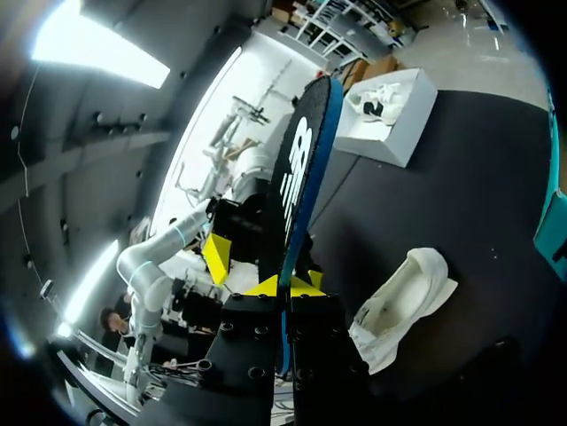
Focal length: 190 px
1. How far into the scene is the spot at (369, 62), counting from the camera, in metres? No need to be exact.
2.5 m.
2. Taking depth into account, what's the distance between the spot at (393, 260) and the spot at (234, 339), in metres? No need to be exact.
0.4 m.
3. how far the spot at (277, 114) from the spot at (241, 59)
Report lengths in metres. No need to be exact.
1.9 m.
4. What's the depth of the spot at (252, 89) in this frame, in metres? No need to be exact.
4.0 m.
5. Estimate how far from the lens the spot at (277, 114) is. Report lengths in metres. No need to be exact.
3.9 m.
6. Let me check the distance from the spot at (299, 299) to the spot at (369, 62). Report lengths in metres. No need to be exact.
4.1 m.
